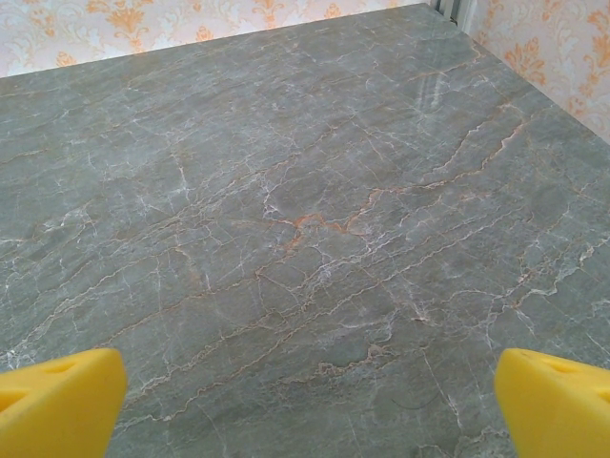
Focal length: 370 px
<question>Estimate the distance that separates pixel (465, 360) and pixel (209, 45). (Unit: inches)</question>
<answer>14 inches</answer>
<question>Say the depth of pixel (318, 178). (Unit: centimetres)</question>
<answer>23 centimetres</answer>
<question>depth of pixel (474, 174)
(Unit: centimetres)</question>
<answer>23 centimetres</answer>
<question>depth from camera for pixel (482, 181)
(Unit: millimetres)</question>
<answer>225 millimetres</answer>
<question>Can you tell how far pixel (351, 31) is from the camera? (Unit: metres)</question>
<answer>0.37 metres</answer>
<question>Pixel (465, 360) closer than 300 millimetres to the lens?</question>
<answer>yes</answer>
